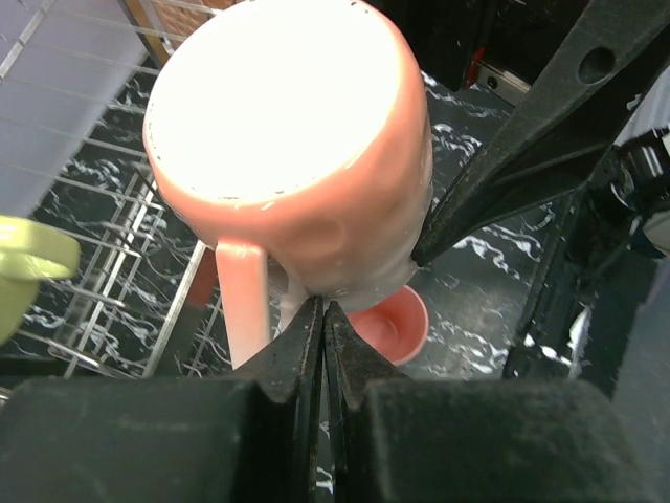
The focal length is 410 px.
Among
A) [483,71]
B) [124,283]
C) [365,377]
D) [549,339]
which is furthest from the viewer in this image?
[124,283]

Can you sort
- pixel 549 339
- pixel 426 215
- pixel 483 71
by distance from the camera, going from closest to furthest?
1. pixel 426 215
2. pixel 483 71
3. pixel 549 339

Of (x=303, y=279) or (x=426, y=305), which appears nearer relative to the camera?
(x=303, y=279)

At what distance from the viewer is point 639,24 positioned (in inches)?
4.11

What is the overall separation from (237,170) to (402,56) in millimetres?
52

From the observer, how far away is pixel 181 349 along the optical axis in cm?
19.6

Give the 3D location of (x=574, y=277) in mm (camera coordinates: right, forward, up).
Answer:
(333, 550, -31)

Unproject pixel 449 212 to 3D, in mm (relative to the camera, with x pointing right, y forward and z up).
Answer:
(42, 140, 14)

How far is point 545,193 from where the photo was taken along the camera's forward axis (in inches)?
6.30

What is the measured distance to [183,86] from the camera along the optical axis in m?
0.109

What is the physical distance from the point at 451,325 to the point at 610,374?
20.4 centimetres

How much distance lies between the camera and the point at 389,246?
0.129 meters

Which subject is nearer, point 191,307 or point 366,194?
point 366,194

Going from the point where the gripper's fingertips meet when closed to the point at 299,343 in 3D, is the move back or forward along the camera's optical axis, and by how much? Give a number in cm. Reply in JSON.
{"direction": "back", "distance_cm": 5.3}

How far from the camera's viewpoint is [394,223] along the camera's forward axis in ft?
0.396

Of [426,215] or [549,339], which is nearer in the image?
[426,215]

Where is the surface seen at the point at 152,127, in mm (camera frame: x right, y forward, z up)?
(-47, 109, 34)

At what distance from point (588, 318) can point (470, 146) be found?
0.947 feet

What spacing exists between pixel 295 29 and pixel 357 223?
0.184 feet

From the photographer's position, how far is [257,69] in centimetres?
10.8

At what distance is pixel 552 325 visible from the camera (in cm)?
53.3

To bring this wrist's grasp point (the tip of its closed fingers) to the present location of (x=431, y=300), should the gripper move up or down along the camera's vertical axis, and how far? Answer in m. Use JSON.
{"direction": "down", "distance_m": 0.042}

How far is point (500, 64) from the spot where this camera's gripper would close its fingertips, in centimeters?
13.4

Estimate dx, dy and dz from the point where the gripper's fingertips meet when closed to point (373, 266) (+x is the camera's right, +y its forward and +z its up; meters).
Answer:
(0.017, -0.017, 0.015)

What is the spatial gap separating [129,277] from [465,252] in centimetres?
46.9

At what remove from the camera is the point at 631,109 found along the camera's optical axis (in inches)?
5.21

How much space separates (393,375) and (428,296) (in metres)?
0.487
